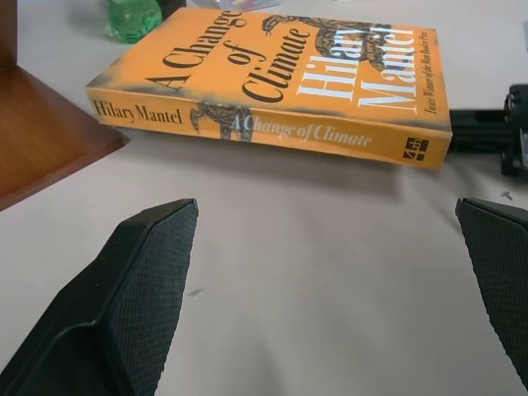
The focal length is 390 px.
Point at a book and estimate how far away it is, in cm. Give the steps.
Pixel: (354, 88)
Edge pixels: (121, 57), (446, 100)
Size in pixels = √((446 − 121)² + (100 − 57)²) = 328 px
Real size ≈ 23.9 cm
Depth = focal length × real size ÷ size in pixels = 390 × 23.9 ÷ 328 = 28.4 cm
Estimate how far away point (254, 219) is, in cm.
25.5
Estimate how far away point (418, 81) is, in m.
0.27
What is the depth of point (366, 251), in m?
0.23
